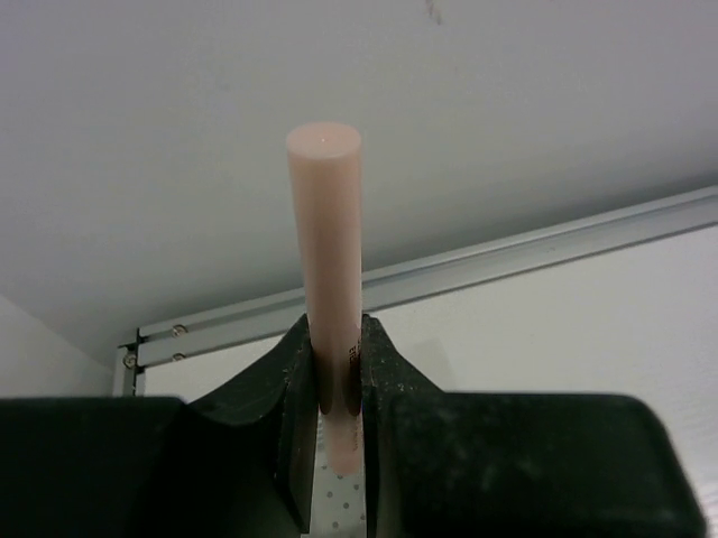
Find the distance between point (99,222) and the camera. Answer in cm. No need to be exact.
Roughly 33cm from the viewpoint.
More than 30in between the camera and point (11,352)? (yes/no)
No
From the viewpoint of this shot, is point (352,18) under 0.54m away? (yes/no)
Yes
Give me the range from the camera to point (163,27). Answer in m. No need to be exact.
Around 0.24m.
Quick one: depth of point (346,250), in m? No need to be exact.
It's 0.09m away.
